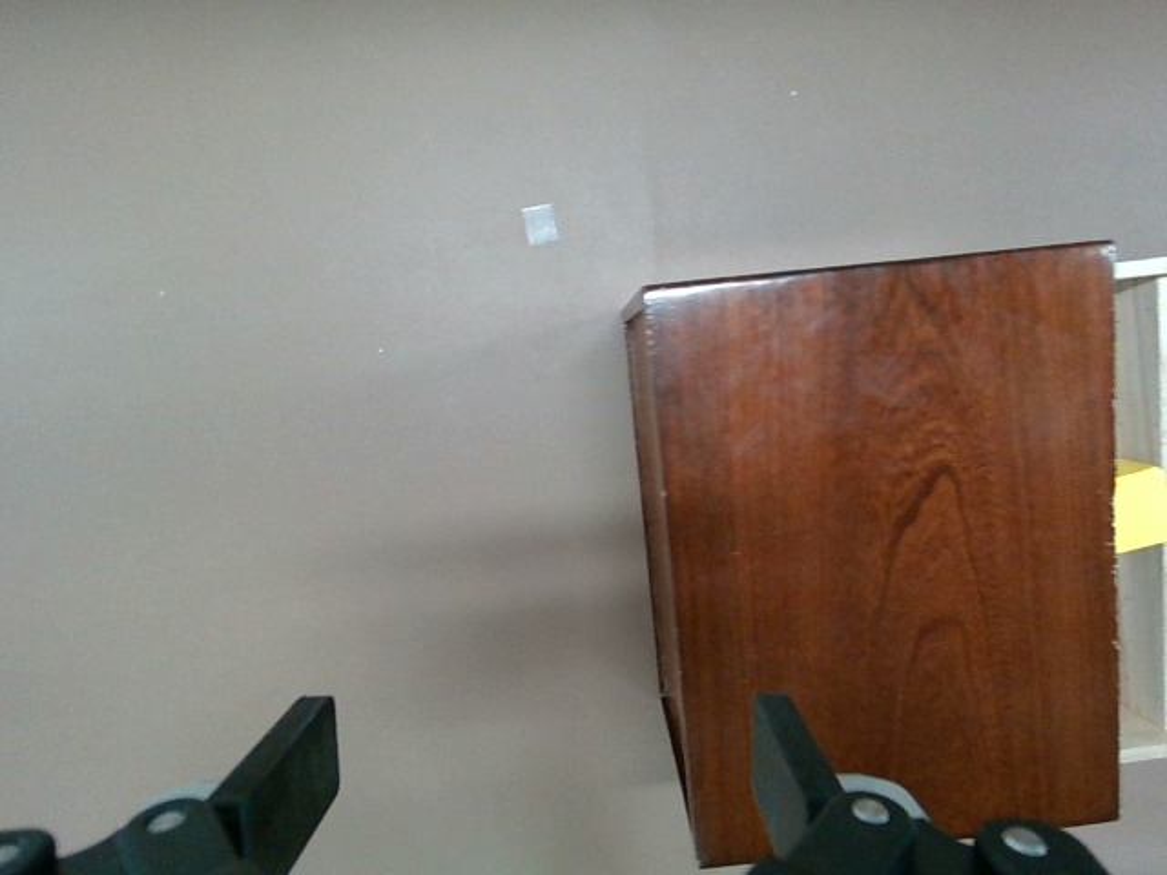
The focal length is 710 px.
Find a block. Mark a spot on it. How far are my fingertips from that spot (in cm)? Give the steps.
Where the fingertips would meet: pixel (544, 712), depth ≈ 16.4 cm
Block: pixel (1140, 509), depth ≈ 43.2 cm
Ahead = object depth - fingertip depth = 43.2 - 16.4 = 26.8 cm
Right of the fingertips ≈ 35.0 cm
Down from the fingertips ≈ -2.3 cm
Total distance = sqrt(ahead^2 + right^2 + down^2) = sqrt(26.8^2 + 35.0^2 + (-2.3)^2) = 44.1 cm
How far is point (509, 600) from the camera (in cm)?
61.0
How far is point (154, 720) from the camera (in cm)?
61.7
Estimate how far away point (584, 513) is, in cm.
60.1
